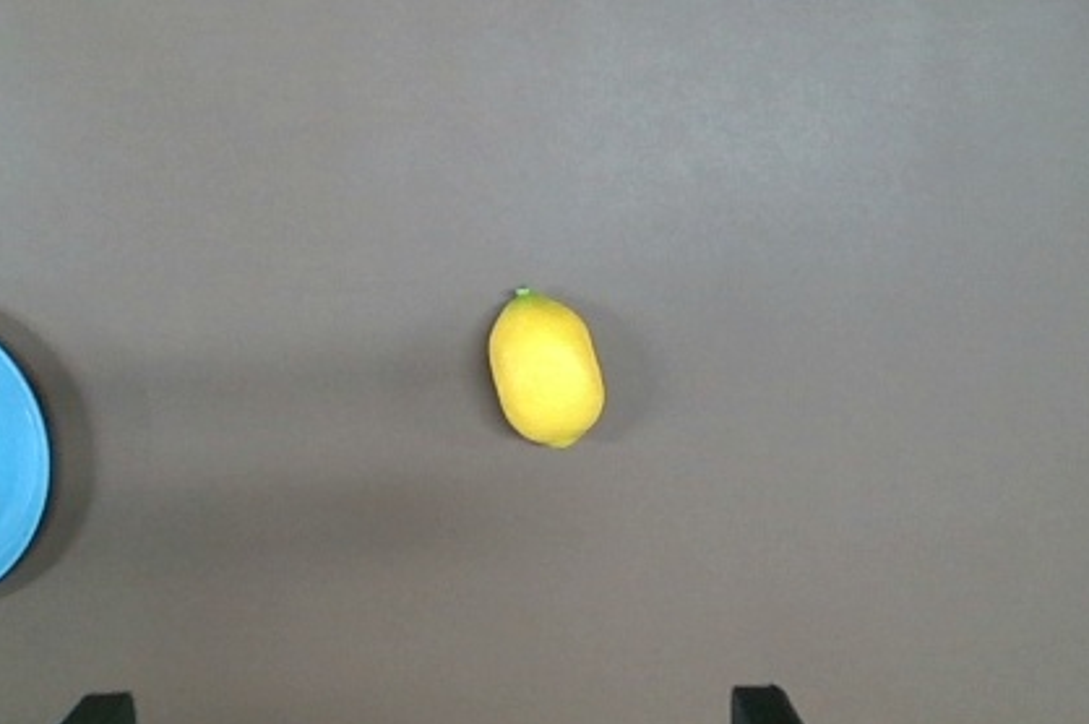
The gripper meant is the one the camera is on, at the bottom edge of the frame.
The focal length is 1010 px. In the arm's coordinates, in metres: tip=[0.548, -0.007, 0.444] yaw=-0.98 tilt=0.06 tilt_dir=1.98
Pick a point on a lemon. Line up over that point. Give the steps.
Lemon: pixel (540, 350)
Where the gripper would land: (521, 370)
Gap right in the picture ≈ 0.010 m
Gap up in the picture ≈ 0.011 m
Picture right, in the arm's axes = (cos(yaw), sin(yaw)) = (cos(-0.98), sin(-0.98)) = (0.557, -0.830)
Picture up, in the arm's axes = (-sin(yaw), cos(yaw)) = (0.830, 0.557)
Move = gap right · picture right + gap up · picture up = 0.010 · (0.557, -0.830) + 0.011 · (0.830, 0.557) = (0.015, -0.002) m
Goal = tip + move = (0.548, -0.007) + (0.015, -0.002) = (0.563, -0.009) m
Length of the move = √(0.015² + (-0.002)²) = 0.015 m
Lined up before moving (within 0.02 m)? 0.015 < 0.02, so yes
